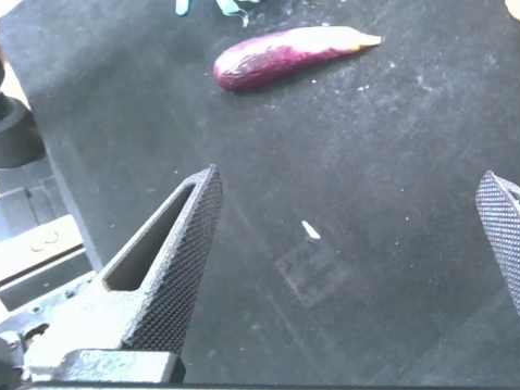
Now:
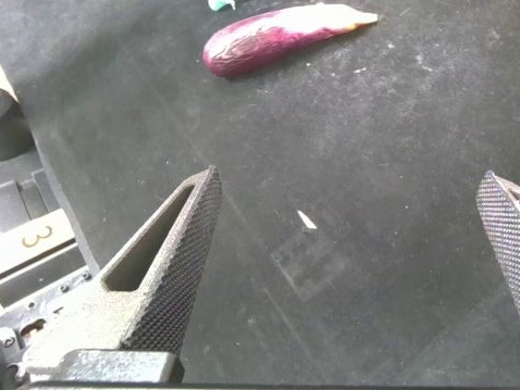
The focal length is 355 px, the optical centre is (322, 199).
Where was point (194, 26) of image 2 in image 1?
[205, 44]
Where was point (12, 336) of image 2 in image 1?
[16, 339]
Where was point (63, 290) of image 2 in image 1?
[68, 295]
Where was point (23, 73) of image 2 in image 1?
[37, 83]
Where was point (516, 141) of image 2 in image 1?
[511, 158]
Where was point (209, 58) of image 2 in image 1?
[219, 73]
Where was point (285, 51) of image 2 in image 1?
[292, 69]
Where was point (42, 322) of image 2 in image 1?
[46, 326]
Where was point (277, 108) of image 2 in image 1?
[284, 122]
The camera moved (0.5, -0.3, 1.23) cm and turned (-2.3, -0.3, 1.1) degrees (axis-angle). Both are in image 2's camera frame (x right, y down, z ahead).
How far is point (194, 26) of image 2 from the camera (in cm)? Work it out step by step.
Same point in image 1: (205, 44)
Lens distortion: small
Corrected for the turn = (205, 44) rotated by (2.3, 0.3, -1.1) degrees = (202, 29)
Disparity in x = 202 − 194 = 8 px, too small to triangulate
Estimated depth ≈ 41.5 cm
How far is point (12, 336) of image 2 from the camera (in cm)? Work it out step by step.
Same point in image 1: (16, 339)
Lens distortion: too large to triangulate
Estimated depth ≈ 38.9 cm
